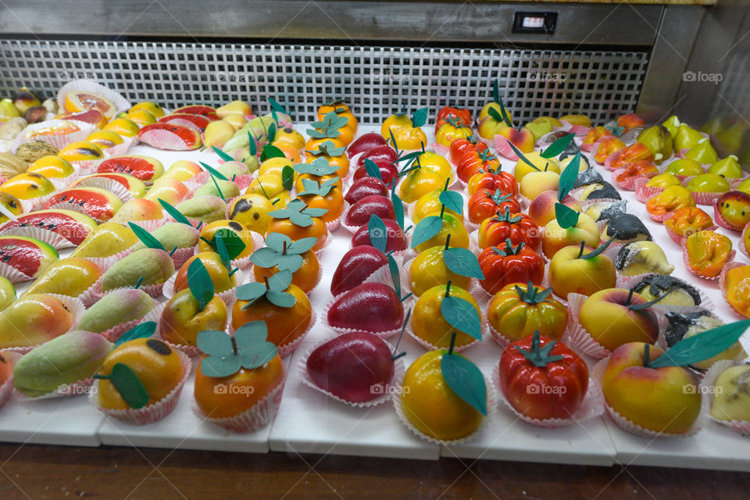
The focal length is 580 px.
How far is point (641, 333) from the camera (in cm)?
31.4
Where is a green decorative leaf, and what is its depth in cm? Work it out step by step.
Pixel: (465, 380)
Edges: (444, 353), (486, 414)
Size in pixels = sqrt((486 - 444)^2 + (414 - 353)^2) = 74 px
True size: about 3.5 cm
Distance = focal length * true size / size in pixels = 580 * 3.5 / 74 = 27.4 cm
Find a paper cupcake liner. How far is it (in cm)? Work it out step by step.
Pixel: (628, 423)
Edges: (591, 377), (687, 437)
Size in pixels = sqrt((687 - 591)^2 + (437 - 377)^2) = 113 px
True size: about 5.6 cm
Distance = focal length * true size / size in pixels = 580 * 5.6 / 113 = 28.7 cm
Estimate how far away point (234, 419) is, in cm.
27.9
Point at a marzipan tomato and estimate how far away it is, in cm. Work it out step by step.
Pixel: (543, 378)
Edges: (502, 354), (582, 401)
Size in pixels = sqrt((582 - 502)^2 + (401 - 354)^2) = 93 px
True size: about 4.5 cm
Distance = focal length * true size / size in pixels = 580 * 4.5 / 93 = 28.1 cm
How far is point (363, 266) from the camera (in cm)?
36.5
